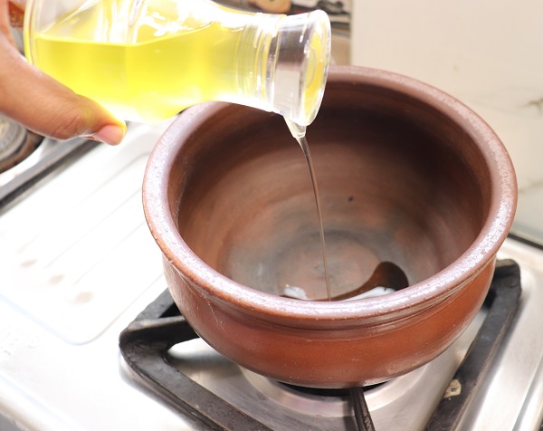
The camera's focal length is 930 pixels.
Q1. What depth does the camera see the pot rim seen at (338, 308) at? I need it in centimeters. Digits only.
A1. 42.7

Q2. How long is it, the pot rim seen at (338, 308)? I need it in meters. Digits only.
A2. 0.178

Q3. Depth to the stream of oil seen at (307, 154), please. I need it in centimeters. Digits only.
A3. 51.2

